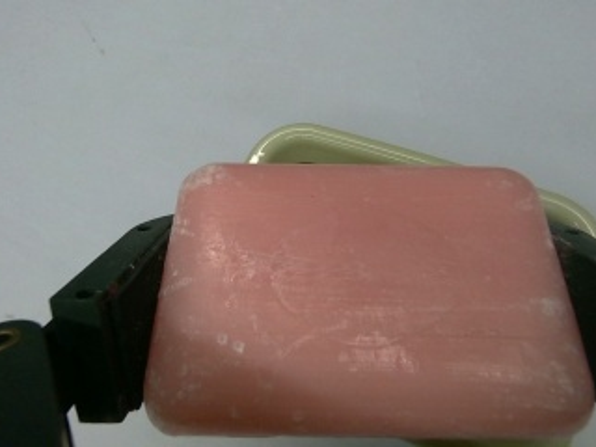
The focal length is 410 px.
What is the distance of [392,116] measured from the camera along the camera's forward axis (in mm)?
184

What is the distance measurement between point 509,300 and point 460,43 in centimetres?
16.6

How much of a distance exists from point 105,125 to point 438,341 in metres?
0.21

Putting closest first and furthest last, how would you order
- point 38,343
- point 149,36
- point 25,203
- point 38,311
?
1. point 38,343
2. point 38,311
3. point 25,203
4. point 149,36

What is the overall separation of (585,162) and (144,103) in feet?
0.69

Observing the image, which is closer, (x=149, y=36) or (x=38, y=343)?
(x=38, y=343)

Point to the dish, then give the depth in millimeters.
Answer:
(334,144), 147 millimeters

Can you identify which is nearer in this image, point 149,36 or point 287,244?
point 287,244

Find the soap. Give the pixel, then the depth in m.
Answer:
[371,298], 0.067 m

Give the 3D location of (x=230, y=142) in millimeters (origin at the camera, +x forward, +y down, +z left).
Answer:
(197, -39, 32)

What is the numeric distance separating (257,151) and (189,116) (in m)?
0.07

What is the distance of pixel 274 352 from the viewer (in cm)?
6.4

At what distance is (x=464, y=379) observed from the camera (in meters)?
0.06

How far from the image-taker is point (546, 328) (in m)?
0.06

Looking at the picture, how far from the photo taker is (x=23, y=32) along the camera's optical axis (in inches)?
10.46

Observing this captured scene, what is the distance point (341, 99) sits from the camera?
0.635 ft

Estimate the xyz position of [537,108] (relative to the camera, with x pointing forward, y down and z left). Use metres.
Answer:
(0.170, -0.050, -0.104)

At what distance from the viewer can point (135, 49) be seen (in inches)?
9.36

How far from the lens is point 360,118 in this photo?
187 millimetres
